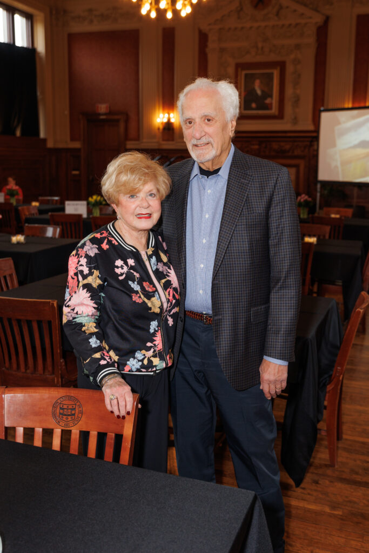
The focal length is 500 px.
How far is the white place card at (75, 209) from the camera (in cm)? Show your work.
Edges: (64, 209), (87, 209)
Actual size ≈ 32.4 cm
Apparent size = 87 - 64 = 23 px
Distance from the camera = focal length * actual size / apparent size = 500 * 32.4 / 23 = 704.3 cm
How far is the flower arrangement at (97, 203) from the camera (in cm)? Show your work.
Edges: (96, 194), (96, 216)
Actual size ≈ 32.8 cm
Apparent size = 216 - 194 = 22 px
Distance from the camera = focal length * actual size / apparent size = 500 * 32.8 / 22 = 745.5 cm
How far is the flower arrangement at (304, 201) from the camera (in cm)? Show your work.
Edges: (296, 200), (312, 200)
Actual size ≈ 23.1 cm
Apparent size = 312 - 296 = 16 px
Distance from the camera = focal length * actual size / apparent size = 500 * 23.1 / 16 = 721.9 cm
